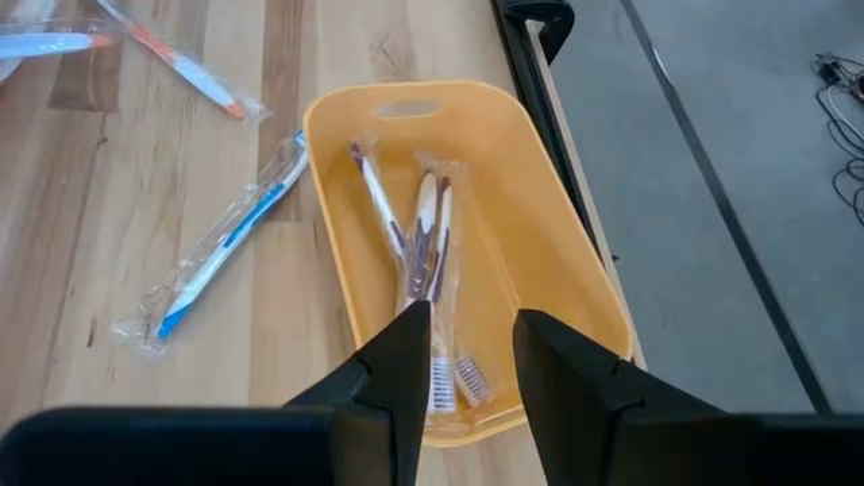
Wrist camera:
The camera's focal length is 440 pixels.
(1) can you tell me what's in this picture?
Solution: a black two-fingered gripper is over a yellow-orange bin holding wrapped toothbrushes on a wooden table, with more wrapped toothbrushes lying to the left.
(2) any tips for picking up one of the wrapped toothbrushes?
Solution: grip it gently across the handle, since the loose plastic wrapper can slip.
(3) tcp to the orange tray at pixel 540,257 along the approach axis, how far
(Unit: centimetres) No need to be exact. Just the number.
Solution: 17
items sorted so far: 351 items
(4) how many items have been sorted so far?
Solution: 351 items
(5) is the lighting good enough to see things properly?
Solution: yes, the scene is bright and evenly lit enough to make things out, though the plastic wrappers have some shine.
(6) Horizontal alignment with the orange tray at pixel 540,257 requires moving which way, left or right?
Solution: right
